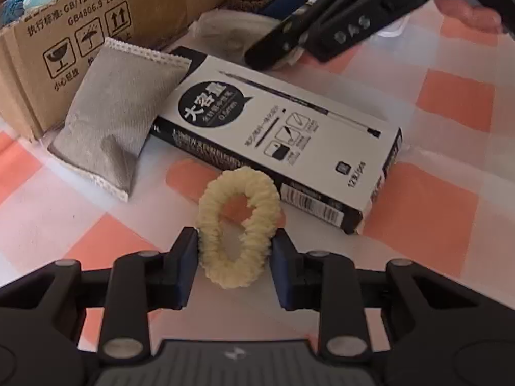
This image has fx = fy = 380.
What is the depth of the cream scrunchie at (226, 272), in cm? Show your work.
True span: about 4.8 cm
Opposite edges: (216, 283), (252, 169)
Span in the image = sqrt((252 - 216)^2 + (283 - 169)^2) = 120 px
Depth = focal length * true span / span in the image = 380 * 4.8 / 120 = 15.2 cm
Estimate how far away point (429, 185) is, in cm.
19.1
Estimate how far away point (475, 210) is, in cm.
17.7
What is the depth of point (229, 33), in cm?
26.3
